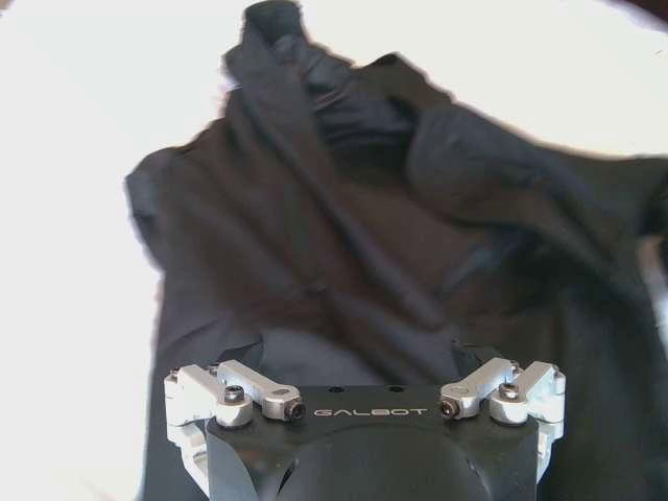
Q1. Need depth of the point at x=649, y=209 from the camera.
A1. Around 0.426 m.

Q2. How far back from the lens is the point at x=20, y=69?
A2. I'd say 0.377 m.

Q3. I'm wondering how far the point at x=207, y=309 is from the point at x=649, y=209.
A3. Best guess: 0.450 m.

